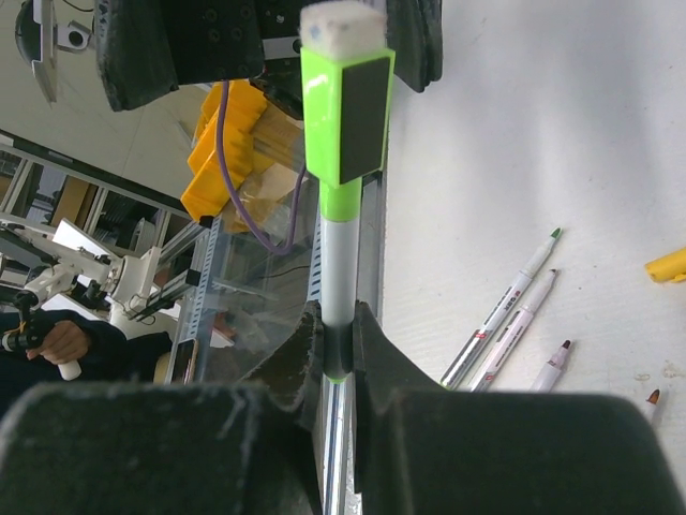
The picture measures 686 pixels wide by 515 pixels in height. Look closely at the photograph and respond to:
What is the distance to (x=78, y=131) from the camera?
242.1 centimetres

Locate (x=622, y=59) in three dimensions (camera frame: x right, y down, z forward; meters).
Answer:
(0.182, -0.132, 0.271)

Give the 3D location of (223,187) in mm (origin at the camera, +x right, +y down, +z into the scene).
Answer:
(-225, -136, 776)

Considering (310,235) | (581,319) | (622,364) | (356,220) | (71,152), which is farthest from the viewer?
(71,152)

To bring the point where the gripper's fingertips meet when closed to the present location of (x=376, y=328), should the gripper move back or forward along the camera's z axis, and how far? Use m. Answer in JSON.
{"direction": "back", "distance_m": 0.035}

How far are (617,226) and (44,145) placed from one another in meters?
2.841

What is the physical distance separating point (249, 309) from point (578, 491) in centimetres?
59.8

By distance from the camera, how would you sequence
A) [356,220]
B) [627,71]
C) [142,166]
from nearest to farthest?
[356,220], [627,71], [142,166]

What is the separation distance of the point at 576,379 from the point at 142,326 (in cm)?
106.8

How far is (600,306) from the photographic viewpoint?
235 millimetres

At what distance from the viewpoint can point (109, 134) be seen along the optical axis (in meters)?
2.520

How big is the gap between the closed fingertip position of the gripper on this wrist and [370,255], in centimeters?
26.7

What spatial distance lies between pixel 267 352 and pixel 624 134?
42.5 cm

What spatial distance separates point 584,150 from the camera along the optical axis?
272mm

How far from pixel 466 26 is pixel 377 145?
403 millimetres

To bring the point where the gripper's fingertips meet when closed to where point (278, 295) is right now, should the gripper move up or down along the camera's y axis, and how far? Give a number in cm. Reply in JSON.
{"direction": "down", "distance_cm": 2.8}

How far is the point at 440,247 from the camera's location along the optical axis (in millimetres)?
344

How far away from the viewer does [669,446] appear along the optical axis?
193 millimetres

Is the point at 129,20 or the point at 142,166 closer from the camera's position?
the point at 129,20

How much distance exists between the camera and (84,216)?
2484 mm

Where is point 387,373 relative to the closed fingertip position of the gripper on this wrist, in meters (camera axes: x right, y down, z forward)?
(0.010, 0.005, -0.067)

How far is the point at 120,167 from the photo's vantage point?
8.290 feet

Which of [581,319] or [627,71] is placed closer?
[581,319]

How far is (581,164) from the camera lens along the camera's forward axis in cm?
27.0

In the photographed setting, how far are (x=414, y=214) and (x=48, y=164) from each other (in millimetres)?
2672

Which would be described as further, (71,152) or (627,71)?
(71,152)

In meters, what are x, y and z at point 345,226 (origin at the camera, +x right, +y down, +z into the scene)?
(0.000, -0.008, 0.094)
